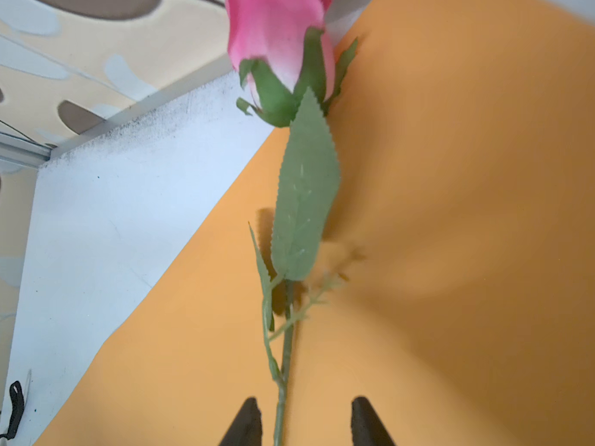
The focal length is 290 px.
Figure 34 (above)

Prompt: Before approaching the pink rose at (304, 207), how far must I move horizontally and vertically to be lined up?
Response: 0.1 centimeters to the right / 4.9 centimeters up

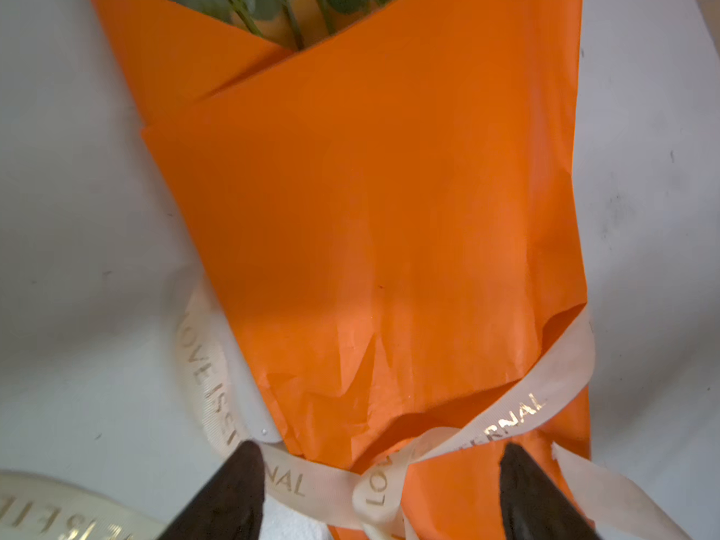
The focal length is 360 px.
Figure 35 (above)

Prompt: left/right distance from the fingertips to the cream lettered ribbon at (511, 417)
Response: 6.7 centimeters to the right

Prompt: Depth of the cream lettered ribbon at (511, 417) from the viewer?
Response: ~18.4 centimeters

